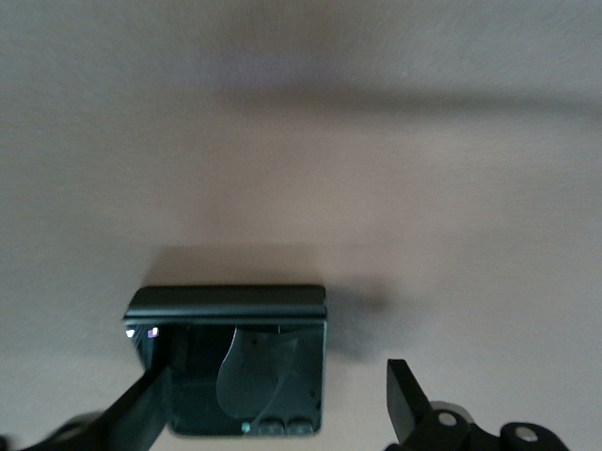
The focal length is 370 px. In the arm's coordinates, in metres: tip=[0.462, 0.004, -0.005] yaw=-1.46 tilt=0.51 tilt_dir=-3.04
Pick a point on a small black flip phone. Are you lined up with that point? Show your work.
Small black flip phone: at (230, 362)
Spot straight below the gripper: (281, 367)
Error right in the picture: about -0.019 m
Error up in the picture: about 0.021 m
Picture right, in the arm's axes = (cos(yaw), sin(yaw)) = (cos(-1.46), sin(-1.46)) = (0.111, -0.994)
Picture up, in the arm's axes = (-sin(yaw), cos(yaw)) = (0.994, 0.111)
Move = error right * picture right + error up * picture up = -0.019 * (0.111, -0.994) + 0.021 * (0.994, 0.111) = (0.019, 0.021) m
New position = tip + move = (0.462, 0.004) + (0.019, 0.021) = (0.481, 0.025) m
Length of the move = sqrt(0.019^2 + 0.021^2) = 0.028 m
Lined up (within 0.02 m)? 0.028 >= 0.02, so no
